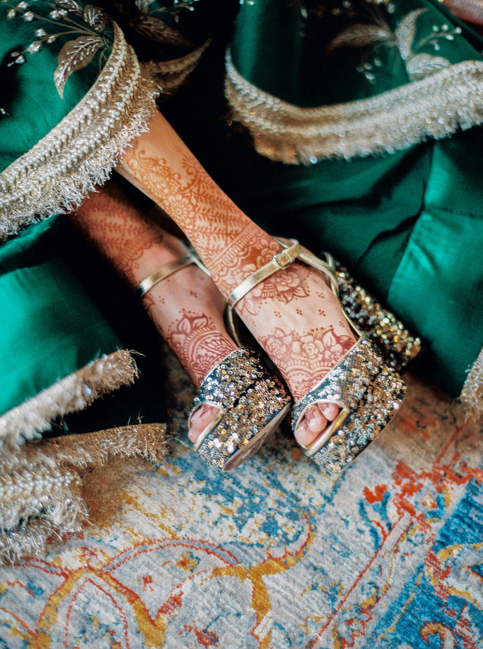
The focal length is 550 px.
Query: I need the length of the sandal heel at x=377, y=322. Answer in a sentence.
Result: A ruler laid along the sandal heel at x=377, y=322 would read about 5.0 inches.
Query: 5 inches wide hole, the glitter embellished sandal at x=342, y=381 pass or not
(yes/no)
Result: yes
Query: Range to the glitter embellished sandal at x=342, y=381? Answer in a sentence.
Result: The distance between the lens and the glitter embellished sandal at x=342, y=381 is 19.9 inches.
